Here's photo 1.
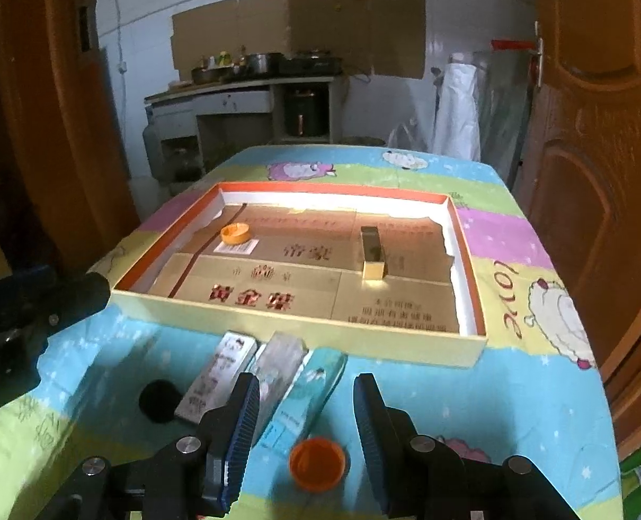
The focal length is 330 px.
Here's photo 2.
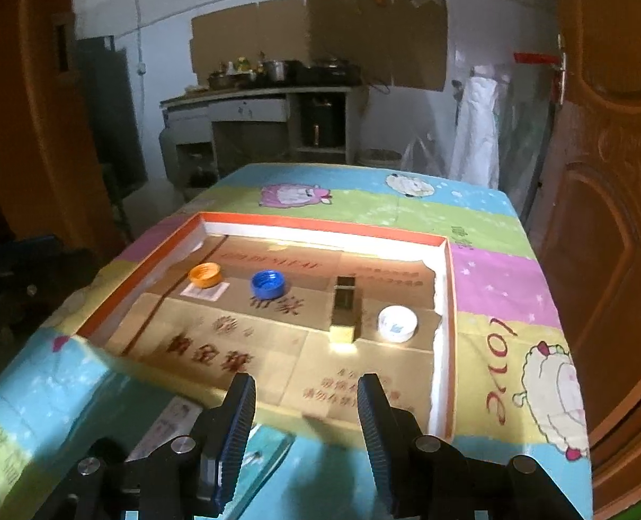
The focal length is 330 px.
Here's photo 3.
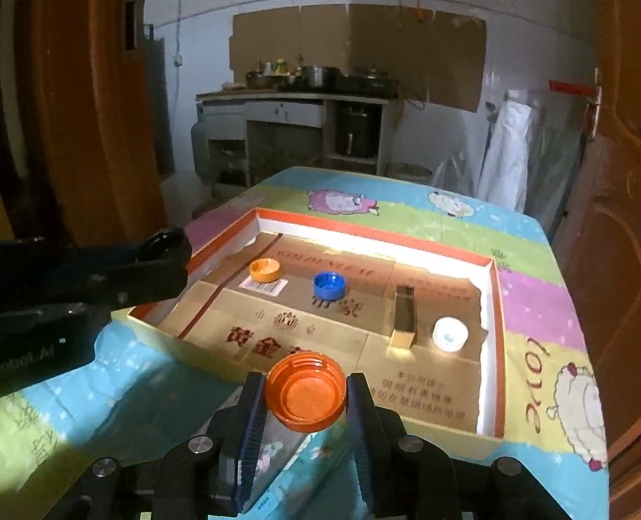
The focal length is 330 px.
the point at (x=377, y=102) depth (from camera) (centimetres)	151.2
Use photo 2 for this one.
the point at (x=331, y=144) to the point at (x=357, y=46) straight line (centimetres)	74.7
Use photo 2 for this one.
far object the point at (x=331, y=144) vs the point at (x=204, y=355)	point at (x=331, y=144)
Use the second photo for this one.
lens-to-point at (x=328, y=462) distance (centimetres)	17.0
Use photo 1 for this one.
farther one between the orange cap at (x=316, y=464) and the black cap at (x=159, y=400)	black cap
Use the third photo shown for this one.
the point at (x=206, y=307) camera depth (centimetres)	28.9
